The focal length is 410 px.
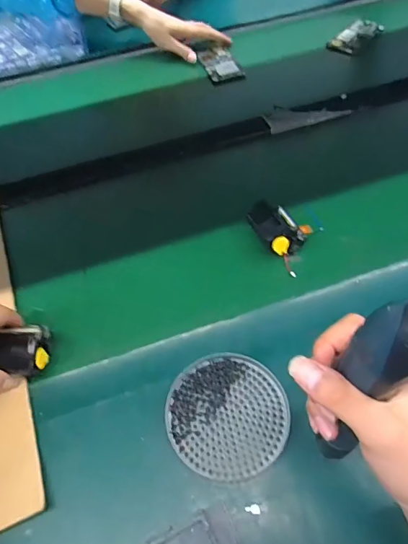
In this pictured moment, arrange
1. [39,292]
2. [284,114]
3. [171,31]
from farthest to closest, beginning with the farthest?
[171,31] → [284,114] → [39,292]

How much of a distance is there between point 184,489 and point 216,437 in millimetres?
53

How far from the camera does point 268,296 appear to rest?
49.2cm

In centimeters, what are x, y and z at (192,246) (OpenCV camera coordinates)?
(-1.5, -3.2, 50.6)

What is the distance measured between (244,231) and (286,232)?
0.053 metres

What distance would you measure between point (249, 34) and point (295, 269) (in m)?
0.595

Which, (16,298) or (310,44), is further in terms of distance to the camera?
(310,44)

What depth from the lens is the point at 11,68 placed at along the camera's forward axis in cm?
78.5

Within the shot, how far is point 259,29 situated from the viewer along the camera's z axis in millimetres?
853

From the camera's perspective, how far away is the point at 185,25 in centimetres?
76.6

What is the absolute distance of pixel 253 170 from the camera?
2.276 ft

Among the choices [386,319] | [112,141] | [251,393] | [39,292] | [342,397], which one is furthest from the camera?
[112,141]

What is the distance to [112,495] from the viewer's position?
370 millimetres

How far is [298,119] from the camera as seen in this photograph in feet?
2.194

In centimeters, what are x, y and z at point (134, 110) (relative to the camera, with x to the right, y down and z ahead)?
(-14.5, -33.7, 84.5)

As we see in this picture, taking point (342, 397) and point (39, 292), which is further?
point (39, 292)

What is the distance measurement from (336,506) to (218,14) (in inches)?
45.33

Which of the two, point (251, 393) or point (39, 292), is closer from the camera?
point (251, 393)

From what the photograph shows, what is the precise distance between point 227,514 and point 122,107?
76.1 cm

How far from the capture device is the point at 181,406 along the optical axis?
1.300ft

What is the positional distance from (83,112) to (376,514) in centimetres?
82.7

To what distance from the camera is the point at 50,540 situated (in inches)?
13.92

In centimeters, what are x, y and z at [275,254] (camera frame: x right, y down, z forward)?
(8.9, -2.2, 50.3)
